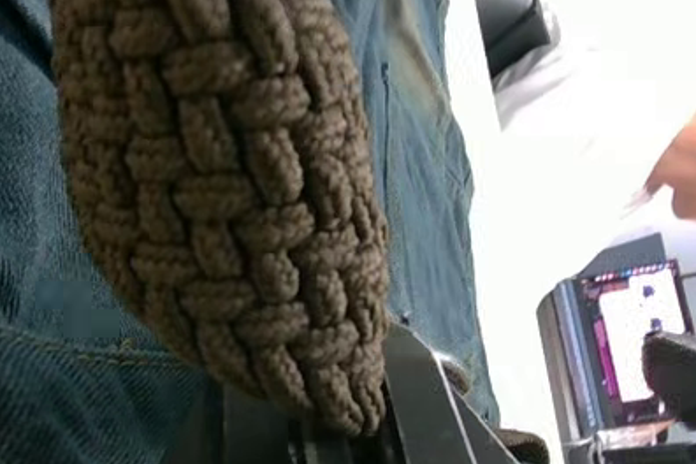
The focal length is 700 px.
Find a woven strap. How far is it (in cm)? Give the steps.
Location: (231, 218)
Opposite edges: (71, 190), (369, 154)
Size in pixels = sqrt((369 - 71)^2 + (190 - 154)^2) = 300 px
Physical size: about 2.7 cm
Depth = focal length * physical size / size in pixels = 700 * 2.7 / 300 = 6.3 cm
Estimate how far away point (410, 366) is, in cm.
7.4
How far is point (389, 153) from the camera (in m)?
0.363
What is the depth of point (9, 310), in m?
0.111
